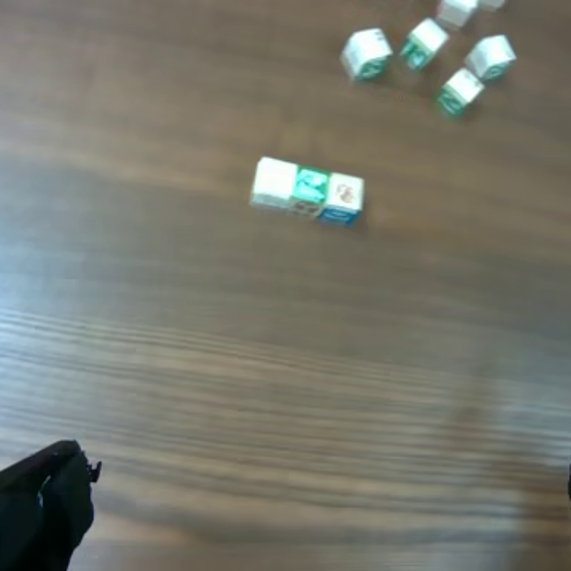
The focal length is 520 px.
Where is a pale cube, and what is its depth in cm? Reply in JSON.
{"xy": [365, 53], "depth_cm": 49.0}
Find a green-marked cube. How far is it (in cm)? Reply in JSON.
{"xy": [425, 40], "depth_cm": 51.5}
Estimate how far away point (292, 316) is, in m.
0.43
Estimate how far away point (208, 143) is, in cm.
45.1
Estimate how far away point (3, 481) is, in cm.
7.5
